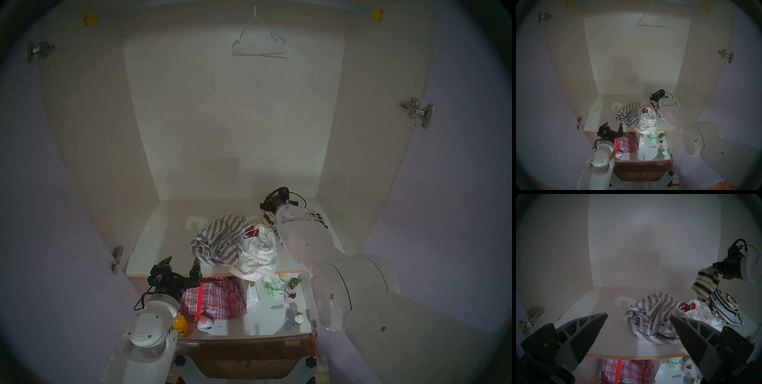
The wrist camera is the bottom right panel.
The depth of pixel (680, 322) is 8.6 centimetres.
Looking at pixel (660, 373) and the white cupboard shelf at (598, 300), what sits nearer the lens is the white cupboard shelf at (598, 300).
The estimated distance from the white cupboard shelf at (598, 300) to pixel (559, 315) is 20.6 centimetres.
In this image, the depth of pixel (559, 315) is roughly 34.2 centimetres.
